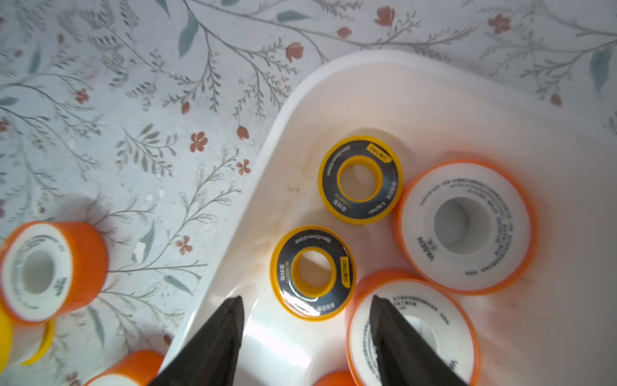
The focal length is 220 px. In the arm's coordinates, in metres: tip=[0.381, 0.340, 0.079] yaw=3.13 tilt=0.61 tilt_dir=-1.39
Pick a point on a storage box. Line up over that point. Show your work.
Storage box: at (433, 87)
Where the gripper would land: (318, 275)
Offset right in the picture: about 0.061 m
Offset up in the picture: about 0.097 m
Picture right, in the arm's axes = (cos(yaw), sin(yaw)) = (cos(3.13), sin(3.13)) = (-1.000, 0.012)
Picture up, in the arm's axes = (-sin(yaw), cos(yaw)) = (-0.012, -1.000)
Move = offset right * picture right + offset up * picture up = 0.061 * (-1.000, 0.012) + 0.097 * (-0.012, -1.000) = (-0.062, -0.096) m
Goal = tip + move = (0.381, 0.340) + (-0.062, -0.096) = (0.319, 0.244) m
Length of the move = sqrt((-0.062)^2 + (-0.096)^2) = 0.114 m
Lined up before the move (within 0.02 m)? 0.114 >= 0.02, so no
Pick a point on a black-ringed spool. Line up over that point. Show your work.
Black-ringed spool: at (287, 277)
Where the gripper would land: (318, 275)
Offset right in the picture: about -0.019 m
Offset up in the picture: about 0.002 m
Picture right, in the arm's axes = (cos(yaw), sin(yaw)) = (cos(3.13), sin(3.13)) = (-1.000, 0.012)
Picture up, in the arm's axes = (-sin(yaw), cos(yaw)) = (-0.012, -1.000)
Move = offset right * picture right + offset up * picture up = -0.019 * (-1.000, 0.012) + 0.002 * (-0.012, -1.000) = (0.019, -0.002) m
Goal = tip + move = (0.381, 0.340) + (0.019, -0.002) = (0.400, 0.338) m
Length of the move = sqrt(0.019^2 + (-0.002)^2) = 0.019 m
Lined up before the move (within 0.02 m)? 0.019 < 0.02, so yes
